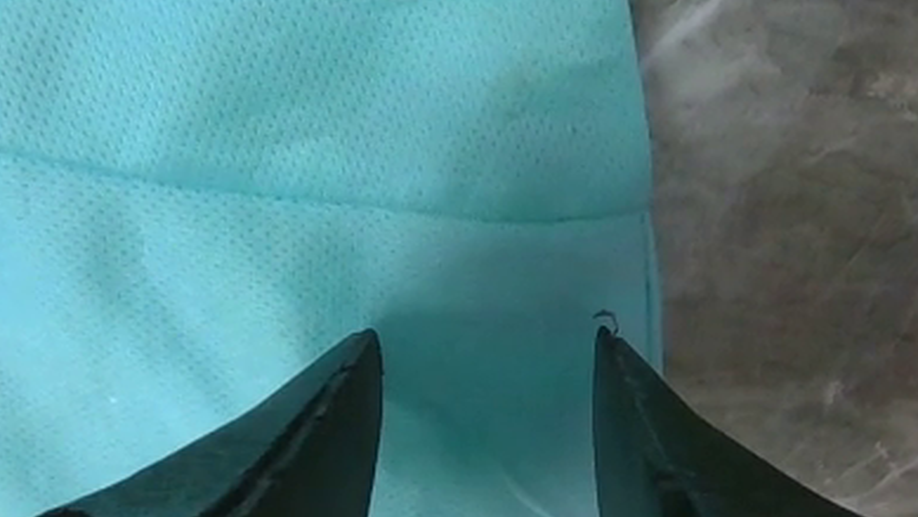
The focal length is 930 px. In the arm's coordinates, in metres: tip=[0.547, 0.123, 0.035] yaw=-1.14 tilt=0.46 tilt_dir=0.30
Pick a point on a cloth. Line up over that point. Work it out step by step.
Cloth: pixel (185, 20)
Where the gripper would land: (481, 320)
Offset right in the image ≈ -0.042 m
Offset up in the image ≈ 0.052 m
Image right, in the arm's axes = (cos(yaw), sin(yaw)) = (cos(-1.14), sin(-1.14)) = (0.418, -0.909)
Image up, in the arm's axes = (-sin(yaw), cos(yaw)) = (0.909, 0.418)
Move = offset right × image right + offset up × image up = -0.042 × (0.418, -0.909) + 0.052 × (0.909, 0.418) = (0.030, 0.060) m
Goal = tip + move = (0.547, 0.123) + (0.030, 0.060) = (0.577, 0.183) m
Length of the move = √(0.030² + 0.060²) = 0.067 m
Lined up before moving (within 0.02 m)? 0.067 ≥ 0.02, so no
